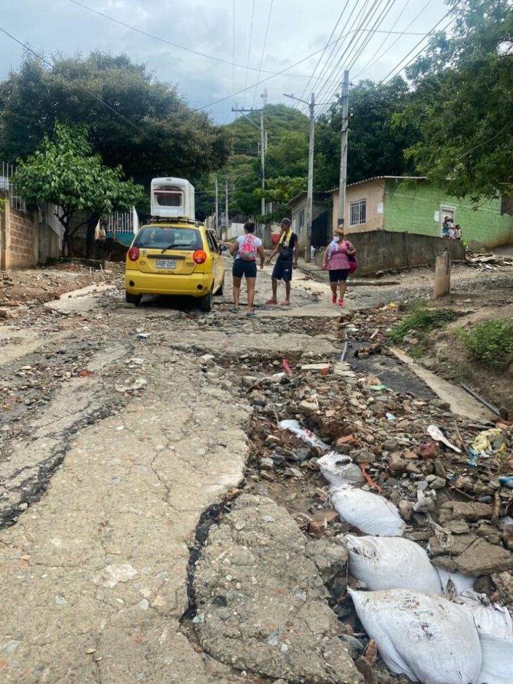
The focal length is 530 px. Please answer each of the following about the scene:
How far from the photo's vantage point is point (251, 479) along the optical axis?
3.22 m

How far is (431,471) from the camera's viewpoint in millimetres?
3361

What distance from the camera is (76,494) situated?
110 inches

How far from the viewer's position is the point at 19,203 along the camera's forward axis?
15750 mm

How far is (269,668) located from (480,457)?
234 centimetres

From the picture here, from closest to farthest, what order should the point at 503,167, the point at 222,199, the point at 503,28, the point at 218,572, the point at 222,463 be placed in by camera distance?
1. the point at 218,572
2. the point at 222,463
3. the point at 503,28
4. the point at 503,167
5. the point at 222,199

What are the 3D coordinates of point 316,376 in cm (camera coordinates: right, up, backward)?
(58, -34, -518)

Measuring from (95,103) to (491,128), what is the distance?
16.3 metres

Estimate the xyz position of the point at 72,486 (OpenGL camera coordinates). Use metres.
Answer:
(-0.99, -0.78, -2.88)

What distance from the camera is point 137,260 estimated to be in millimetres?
8586

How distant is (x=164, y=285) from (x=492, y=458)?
6.07 m

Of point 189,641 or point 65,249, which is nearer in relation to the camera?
point 189,641

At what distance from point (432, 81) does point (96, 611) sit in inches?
401

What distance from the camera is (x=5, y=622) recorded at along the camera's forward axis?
1.93 meters

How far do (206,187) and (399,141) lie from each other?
4177 centimetres

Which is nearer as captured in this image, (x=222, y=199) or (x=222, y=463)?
(x=222, y=463)

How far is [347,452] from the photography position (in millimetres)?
3656

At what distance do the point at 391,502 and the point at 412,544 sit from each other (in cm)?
50

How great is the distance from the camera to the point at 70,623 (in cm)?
194

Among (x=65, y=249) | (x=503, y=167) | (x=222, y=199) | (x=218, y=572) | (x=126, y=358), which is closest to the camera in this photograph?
(x=218, y=572)

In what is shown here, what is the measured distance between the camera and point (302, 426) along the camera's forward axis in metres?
4.12

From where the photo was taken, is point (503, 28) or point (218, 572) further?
point (503, 28)

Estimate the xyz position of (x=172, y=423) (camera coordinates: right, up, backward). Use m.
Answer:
(-0.61, -0.59, -3.86)
